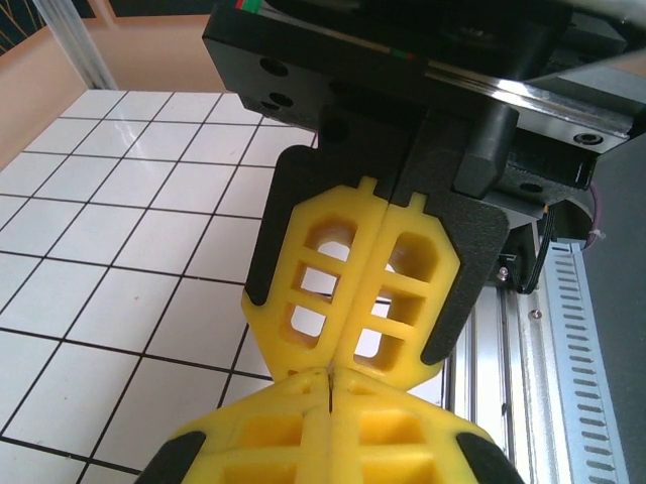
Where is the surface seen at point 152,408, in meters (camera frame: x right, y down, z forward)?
(-0.159, 0.156, 0.374)

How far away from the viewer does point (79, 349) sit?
42.2cm

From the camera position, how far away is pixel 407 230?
0.092 metres

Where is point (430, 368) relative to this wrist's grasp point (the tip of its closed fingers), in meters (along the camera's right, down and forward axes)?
(0.026, -0.003, 0.006)

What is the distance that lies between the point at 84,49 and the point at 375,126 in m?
0.913

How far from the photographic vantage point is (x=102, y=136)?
67.7cm

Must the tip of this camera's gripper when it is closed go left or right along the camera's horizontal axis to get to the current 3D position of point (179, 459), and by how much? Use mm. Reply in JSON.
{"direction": "left", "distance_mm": 22}

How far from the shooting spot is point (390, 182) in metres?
0.092

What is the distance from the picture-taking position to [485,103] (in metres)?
0.087

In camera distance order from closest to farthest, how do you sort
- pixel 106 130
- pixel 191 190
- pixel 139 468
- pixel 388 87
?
pixel 388 87
pixel 139 468
pixel 191 190
pixel 106 130

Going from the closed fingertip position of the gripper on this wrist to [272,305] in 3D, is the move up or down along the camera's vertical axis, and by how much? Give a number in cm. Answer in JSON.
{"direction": "up", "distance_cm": 1.9}

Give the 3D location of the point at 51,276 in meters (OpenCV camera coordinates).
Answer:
(-0.333, 0.040, 0.490)

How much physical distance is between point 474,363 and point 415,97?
0.341 m

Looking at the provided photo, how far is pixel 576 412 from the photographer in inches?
13.17

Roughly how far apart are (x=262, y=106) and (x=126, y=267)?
17.17 inches

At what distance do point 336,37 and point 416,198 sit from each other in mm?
40

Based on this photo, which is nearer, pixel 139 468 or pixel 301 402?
pixel 301 402

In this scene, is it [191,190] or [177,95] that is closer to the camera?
[191,190]

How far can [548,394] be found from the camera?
34.6 centimetres

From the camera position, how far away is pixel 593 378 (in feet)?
1.148

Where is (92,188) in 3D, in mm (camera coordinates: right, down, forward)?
(-342, -84, 592)

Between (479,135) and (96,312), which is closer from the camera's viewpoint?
(479,135)

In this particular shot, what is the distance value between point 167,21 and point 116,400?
0.653 metres

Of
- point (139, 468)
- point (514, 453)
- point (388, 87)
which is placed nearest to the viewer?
point (388, 87)

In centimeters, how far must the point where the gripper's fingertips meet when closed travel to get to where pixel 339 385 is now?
1.5

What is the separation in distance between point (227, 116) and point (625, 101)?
0.657 metres

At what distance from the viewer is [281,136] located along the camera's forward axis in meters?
0.625
